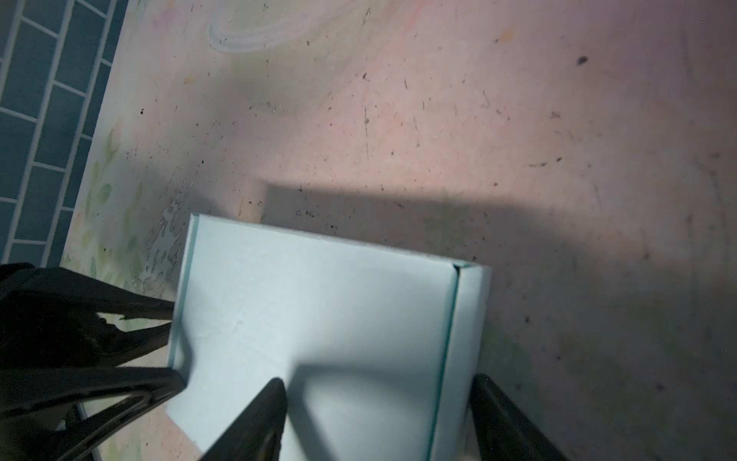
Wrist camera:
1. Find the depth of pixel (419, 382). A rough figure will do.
0.08 meters
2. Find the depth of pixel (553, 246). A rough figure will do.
0.10 meters
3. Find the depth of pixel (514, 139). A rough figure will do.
0.11 meters
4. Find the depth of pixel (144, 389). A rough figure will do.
0.12 meters
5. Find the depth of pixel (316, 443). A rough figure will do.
0.09 meters
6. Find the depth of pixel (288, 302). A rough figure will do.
0.10 meters
